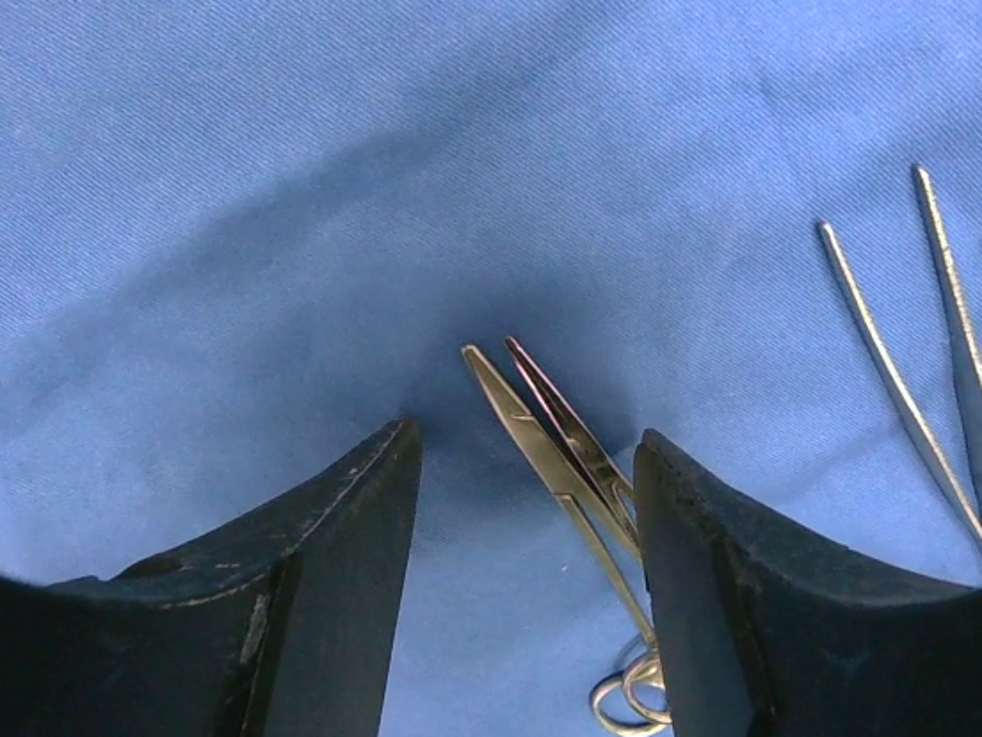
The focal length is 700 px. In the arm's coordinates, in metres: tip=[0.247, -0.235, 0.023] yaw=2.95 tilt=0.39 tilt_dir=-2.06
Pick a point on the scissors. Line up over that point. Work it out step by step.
Scissors: at (570, 461)
Where the gripper would land: (521, 435)
Offset right in the image ≈ 0.011 m
Offset up in the image ≈ -0.008 m
Image right, in the arm's axes = (cos(yaw), sin(yaw)) = (cos(2.95), sin(2.95)) = (-0.982, 0.190)
Image up, in the arm's axes = (-sin(yaw), cos(yaw)) = (-0.190, -0.982)
Move = offset right × image right + offset up × image up = 0.011 × (-0.982, 0.190) + (-0.008) × (-0.190, -0.982) = (-0.009, 0.010) m
Target = tip + move = (0.247, -0.235) + (-0.009, 0.010) = (0.238, -0.225) m
Length of the move = √((-0.009)² + 0.010²) = 0.013 m
Lined up before the move (within 0.02 m)? 0.013 < 0.02, so yes
